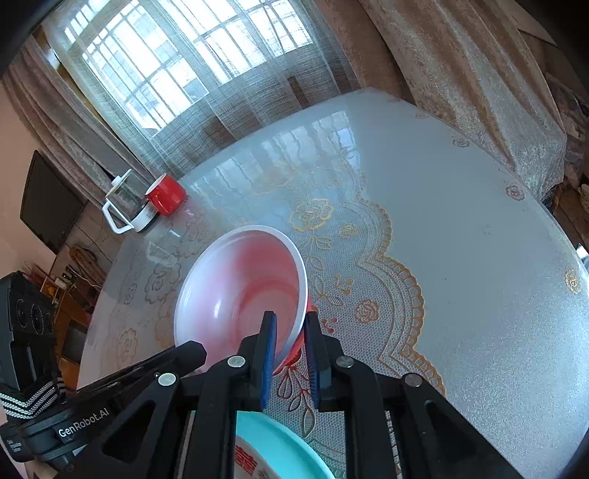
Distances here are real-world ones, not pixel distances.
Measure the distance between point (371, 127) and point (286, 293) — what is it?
34.9 centimetres

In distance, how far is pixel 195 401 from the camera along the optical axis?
2.58 inches

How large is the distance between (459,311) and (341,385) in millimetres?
130

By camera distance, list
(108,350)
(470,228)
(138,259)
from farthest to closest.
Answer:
1. (138,259)
2. (108,350)
3. (470,228)

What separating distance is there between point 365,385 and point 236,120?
3.248 ft

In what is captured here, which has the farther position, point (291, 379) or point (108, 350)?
point (108, 350)

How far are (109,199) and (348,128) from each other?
645 mm

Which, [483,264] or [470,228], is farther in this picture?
[470,228]

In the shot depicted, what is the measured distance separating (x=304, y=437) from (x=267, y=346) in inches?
4.41

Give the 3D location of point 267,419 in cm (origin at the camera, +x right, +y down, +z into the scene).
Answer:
(-1.8, 12.5, 14.2)

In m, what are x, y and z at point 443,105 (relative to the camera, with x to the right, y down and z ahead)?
(0.458, -0.454, 0.441)

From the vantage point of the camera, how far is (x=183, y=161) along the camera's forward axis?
90.2cm

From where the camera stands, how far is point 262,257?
176 millimetres

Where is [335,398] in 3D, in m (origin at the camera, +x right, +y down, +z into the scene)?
(0.016, 0.049, 0.066)

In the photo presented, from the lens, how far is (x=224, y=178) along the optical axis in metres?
0.484

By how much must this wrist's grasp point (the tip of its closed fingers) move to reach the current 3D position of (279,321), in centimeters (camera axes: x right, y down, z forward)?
(-0.9, 1.3, 4.2)

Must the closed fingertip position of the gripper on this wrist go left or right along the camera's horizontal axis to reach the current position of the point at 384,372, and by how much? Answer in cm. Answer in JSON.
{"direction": "right", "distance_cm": 6.8}

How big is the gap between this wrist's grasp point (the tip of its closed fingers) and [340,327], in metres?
0.068

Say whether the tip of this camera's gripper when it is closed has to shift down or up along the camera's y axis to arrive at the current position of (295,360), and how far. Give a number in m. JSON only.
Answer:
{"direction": "down", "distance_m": 0.051}

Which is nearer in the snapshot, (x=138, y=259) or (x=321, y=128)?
(x=321, y=128)

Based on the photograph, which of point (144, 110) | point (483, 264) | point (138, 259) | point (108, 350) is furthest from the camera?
point (144, 110)

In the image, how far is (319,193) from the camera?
11.57 inches

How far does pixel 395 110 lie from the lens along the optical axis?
0.351m

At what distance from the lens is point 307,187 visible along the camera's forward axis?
1.034 feet

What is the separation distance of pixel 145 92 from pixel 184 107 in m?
0.252

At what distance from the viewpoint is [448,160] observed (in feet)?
0.727

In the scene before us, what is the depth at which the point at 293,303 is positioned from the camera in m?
0.170
